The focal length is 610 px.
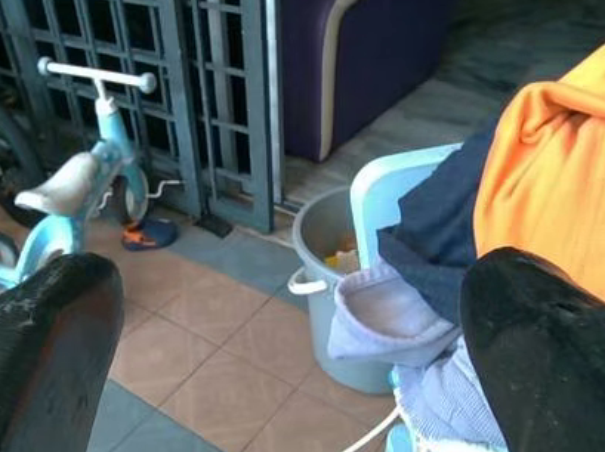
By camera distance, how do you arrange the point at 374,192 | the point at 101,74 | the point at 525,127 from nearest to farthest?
the point at 525,127 → the point at 374,192 → the point at 101,74

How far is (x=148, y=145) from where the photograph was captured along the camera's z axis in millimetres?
1532

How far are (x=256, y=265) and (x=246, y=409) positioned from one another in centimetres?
40.1

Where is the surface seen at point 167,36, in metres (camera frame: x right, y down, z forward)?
(-0.290, -0.407, 1.295)

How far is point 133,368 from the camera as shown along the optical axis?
3.755ft

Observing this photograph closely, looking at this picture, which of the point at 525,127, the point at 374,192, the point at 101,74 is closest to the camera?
the point at 525,127

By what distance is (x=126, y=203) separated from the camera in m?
1.457

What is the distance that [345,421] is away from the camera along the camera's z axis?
1.052 m

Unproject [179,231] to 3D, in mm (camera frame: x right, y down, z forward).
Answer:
(-307, 13, 1494)

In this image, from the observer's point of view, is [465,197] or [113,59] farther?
[113,59]

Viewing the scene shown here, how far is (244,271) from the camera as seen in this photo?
137.3 cm

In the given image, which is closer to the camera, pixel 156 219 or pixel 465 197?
pixel 465 197

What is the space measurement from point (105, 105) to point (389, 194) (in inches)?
38.47

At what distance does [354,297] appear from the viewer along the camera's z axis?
1.266 feet

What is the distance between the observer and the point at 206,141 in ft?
4.719

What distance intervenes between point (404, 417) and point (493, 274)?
309 mm

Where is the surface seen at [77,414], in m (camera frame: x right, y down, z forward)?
(-0.029, 0.025, 0.076)

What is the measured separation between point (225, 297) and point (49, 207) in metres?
0.410

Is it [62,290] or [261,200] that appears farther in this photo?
[261,200]

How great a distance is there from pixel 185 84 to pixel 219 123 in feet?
0.385

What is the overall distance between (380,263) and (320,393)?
75.8 cm

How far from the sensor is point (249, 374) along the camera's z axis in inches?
44.72

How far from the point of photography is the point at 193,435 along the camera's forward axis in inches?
40.58
